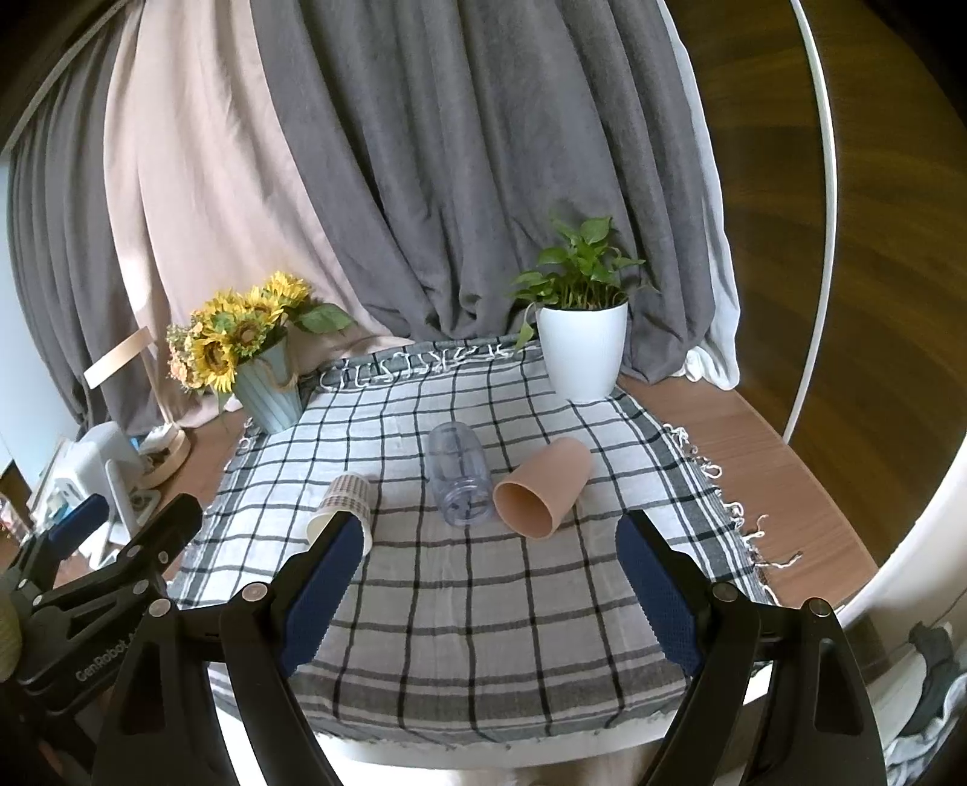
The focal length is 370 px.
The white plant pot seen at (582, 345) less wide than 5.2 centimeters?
no

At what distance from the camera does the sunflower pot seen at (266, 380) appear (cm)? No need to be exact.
56 centimeters.

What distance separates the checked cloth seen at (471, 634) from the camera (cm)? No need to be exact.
It's about 29 centimeters away.

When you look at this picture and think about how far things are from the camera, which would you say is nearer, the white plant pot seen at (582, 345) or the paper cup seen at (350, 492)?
That would be the paper cup.

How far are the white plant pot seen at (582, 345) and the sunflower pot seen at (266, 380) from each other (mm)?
Estimated: 515 millimeters.

